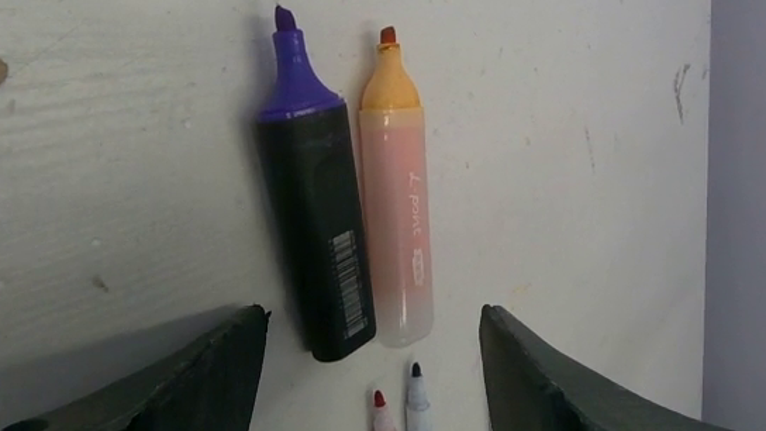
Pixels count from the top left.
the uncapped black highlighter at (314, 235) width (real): 1 inch.
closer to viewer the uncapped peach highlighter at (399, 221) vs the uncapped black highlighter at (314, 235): The uncapped black highlighter.
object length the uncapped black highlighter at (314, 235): 4 inches.
